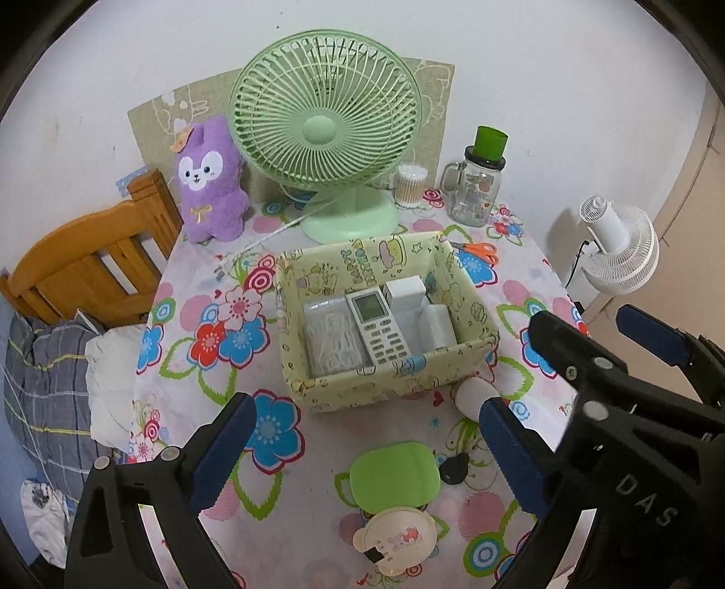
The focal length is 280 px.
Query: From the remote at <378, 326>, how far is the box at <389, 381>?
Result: They're about 9.7 cm apart.
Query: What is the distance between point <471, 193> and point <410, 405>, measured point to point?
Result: Roughly 35.9 cm in a straight line.
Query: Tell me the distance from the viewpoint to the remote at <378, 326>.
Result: It's 32.1 cm away.
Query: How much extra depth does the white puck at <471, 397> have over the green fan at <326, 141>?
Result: It's 4.1 cm farther away.
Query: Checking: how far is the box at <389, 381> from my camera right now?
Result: Its depth is about 23.5 cm.
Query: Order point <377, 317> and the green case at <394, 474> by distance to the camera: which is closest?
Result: The green case at <394, 474> is in front.
